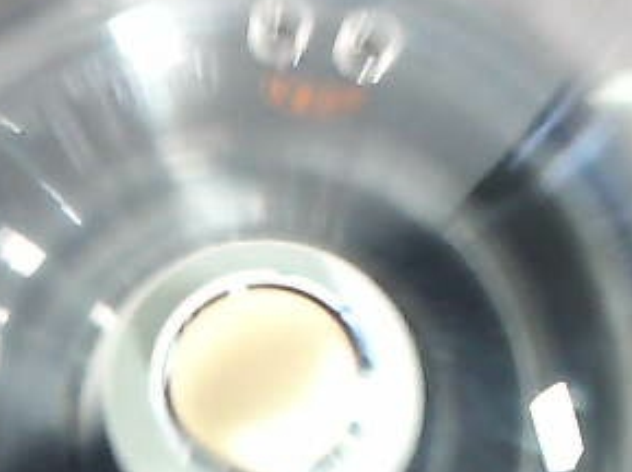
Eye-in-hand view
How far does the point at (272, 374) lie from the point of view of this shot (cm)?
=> 20.5 cm
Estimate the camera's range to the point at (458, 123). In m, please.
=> 0.291 m
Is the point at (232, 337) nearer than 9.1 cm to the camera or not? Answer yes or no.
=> No
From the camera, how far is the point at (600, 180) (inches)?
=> 11.0 in
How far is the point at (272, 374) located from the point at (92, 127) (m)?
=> 0.117 m
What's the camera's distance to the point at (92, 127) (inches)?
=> 11.4 in
